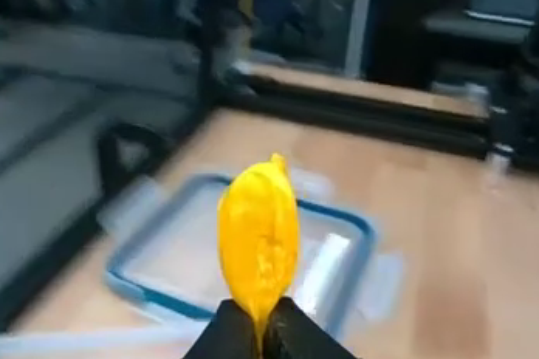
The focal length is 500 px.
The yellow lemon @ (x=257, y=205) — how wide is it in reality? Give it in millimetres. Answer: 15
Can you estimate how long the yellow lemon @ (x=257, y=205) is? Give it in millimetres. Answer: 32
